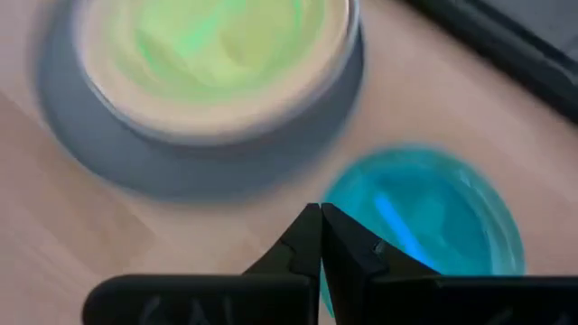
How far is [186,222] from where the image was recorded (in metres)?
0.22

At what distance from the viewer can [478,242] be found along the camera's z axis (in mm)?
218

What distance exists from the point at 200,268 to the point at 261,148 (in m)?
0.10

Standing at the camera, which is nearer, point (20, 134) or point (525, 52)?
point (20, 134)

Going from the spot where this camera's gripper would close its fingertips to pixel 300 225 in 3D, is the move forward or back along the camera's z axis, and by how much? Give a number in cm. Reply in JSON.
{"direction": "back", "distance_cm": 2.5}

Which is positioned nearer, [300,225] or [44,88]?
[300,225]

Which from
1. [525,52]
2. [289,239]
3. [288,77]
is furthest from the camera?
[525,52]

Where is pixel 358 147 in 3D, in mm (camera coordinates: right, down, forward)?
(55, -14, 237)

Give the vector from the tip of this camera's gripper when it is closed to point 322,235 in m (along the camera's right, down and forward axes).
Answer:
(-0.001, 0.002, -0.025)

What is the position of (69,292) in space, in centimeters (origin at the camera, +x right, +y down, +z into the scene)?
(-15.4, 8.9, 20.1)

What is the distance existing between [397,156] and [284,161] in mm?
91

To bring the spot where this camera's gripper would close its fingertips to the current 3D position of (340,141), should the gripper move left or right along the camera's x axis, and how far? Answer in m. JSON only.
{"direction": "right", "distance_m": 0.030}

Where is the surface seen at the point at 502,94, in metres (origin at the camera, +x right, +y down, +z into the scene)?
(0.187, -0.062, 0.255)

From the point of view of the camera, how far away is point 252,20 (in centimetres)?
21.3

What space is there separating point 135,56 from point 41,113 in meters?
0.10

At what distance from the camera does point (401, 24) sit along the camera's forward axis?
10.64 inches

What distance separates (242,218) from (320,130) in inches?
3.62

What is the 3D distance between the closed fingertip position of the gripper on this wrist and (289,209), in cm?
11.5

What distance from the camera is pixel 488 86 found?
0.843 feet

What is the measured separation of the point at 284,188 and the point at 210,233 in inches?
2.53

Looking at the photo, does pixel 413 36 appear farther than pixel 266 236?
Yes

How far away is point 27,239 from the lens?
0.21 meters

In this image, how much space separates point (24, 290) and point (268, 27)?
0.25 meters

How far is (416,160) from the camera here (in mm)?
235

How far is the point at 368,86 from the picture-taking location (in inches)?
9.92

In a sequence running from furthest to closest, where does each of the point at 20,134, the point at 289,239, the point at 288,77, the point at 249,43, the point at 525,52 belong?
the point at 525,52
the point at 20,134
the point at 249,43
the point at 288,77
the point at 289,239

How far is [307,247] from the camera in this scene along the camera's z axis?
7.0 centimetres
